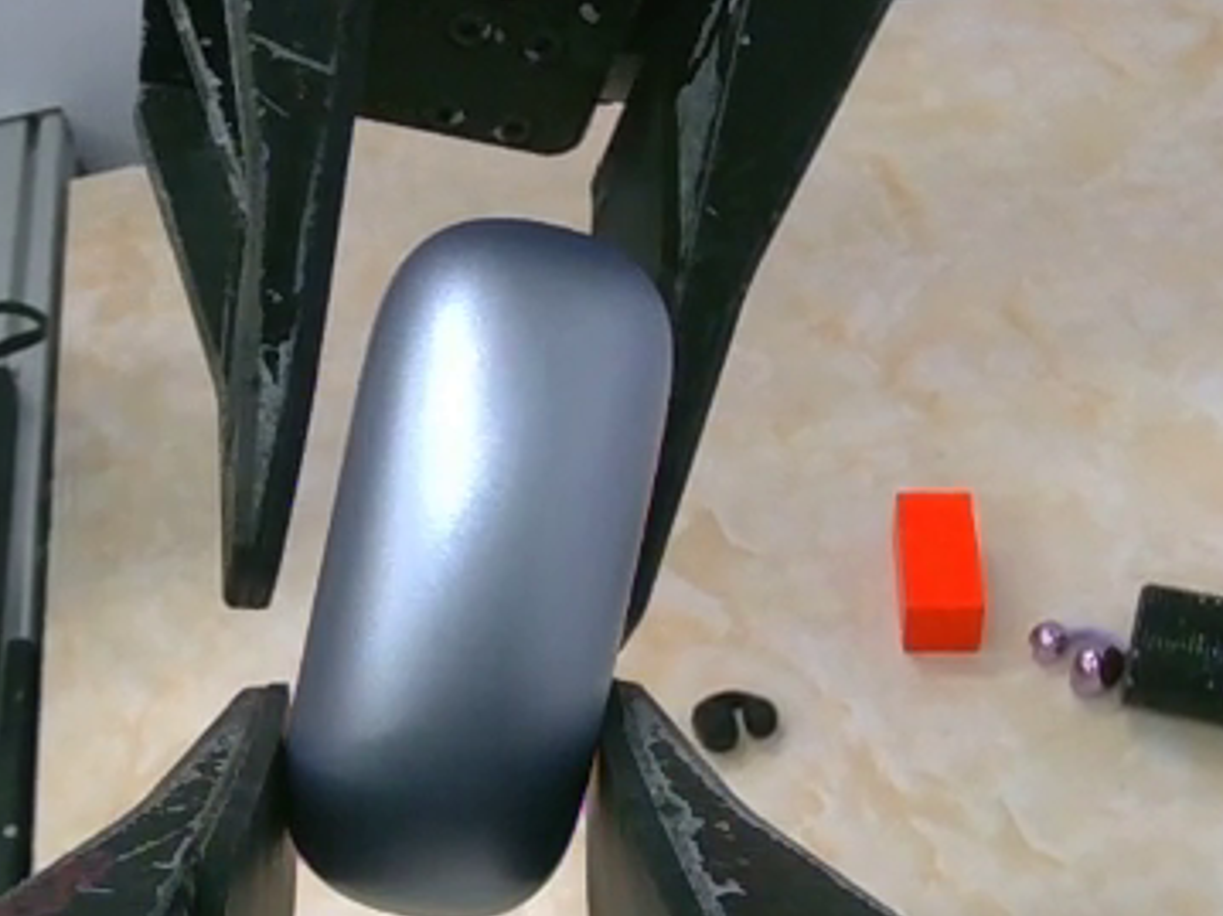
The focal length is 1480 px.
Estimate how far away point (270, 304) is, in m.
0.145
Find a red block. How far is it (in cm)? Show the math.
Location: (938, 539)
Endpoints: (940, 492), (940, 652)
Apparent span = 652 − 492 = 160 px
Physical span ≈ 5.4 cm
Distance = focal length × physical span / apparent span = 1480 × 5.4 / 160 = 50.0 cm
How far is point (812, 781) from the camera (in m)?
0.463
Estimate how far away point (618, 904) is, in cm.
9.2
